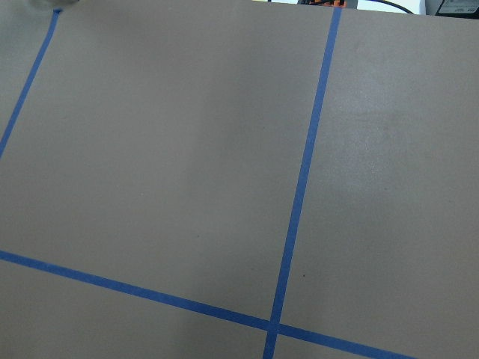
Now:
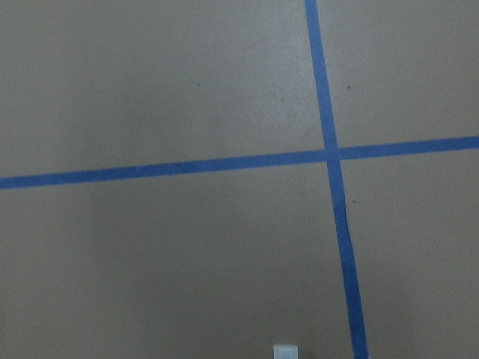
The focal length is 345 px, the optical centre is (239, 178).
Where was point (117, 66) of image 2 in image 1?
[147, 204]
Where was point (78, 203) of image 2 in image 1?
[92, 301]
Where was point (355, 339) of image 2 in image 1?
out of view
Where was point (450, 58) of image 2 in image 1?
[390, 278]
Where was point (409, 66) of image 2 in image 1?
[355, 274]
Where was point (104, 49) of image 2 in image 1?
[142, 187]
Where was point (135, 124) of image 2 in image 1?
[146, 254]
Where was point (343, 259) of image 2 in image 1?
out of view
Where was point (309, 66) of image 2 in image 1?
[280, 249]
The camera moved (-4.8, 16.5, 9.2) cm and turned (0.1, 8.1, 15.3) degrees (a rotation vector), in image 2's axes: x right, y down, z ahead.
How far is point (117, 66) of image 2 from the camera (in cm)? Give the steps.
In image 1: (147, 204)
Lens distortion: small
Without the rotation = (147, 204) rotated by (-0.1, -8.1, -15.3) degrees = (104, 237)
Parallax in y = 237 - 66 = 171 px
Pixels from centre = 237 - 178 = 59 px
Depth = (focal length · move down - pixels from centre · move ahead) / parallax = (345 · 16.5 - 59 · 9.2) / 171 = (5692.5 - 542.8) / 171 = 5149.7 / 171 = 30.1 cm
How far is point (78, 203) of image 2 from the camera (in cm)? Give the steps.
In image 1: (92, 301)
Lens distortion: small
Without the rotation = (92, 301) rotated by (-0.1, -8.1, -15.3) degrees = (73, 353)
Parallax in y = 353 - 203 = 150 px
Pixels from centre = 353 - 178 = 175 px
Depth = (focal length · move down - pixels from centre · move ahead) / parallax = (345 · 16.5 - 175 · 9.2) / 150 = (5692.5 - 1610) / 150 = 4082.5 / 150 = 27.2 cm
